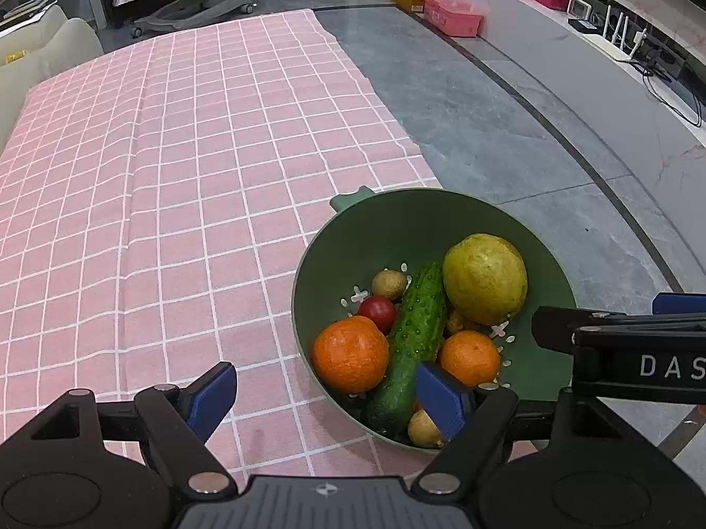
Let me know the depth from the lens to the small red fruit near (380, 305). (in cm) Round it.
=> I'd estimate 30 cm.
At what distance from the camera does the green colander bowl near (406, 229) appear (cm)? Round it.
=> The camera is 32 cm from the green colander bowl near (406, 229).
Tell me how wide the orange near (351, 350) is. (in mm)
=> Looks like 48 mm.
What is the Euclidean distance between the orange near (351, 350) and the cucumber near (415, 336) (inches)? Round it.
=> Estimated: 2 in.
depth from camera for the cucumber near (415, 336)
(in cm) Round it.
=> 26 cm from the camera.
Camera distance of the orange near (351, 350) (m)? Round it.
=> 0.23 m.
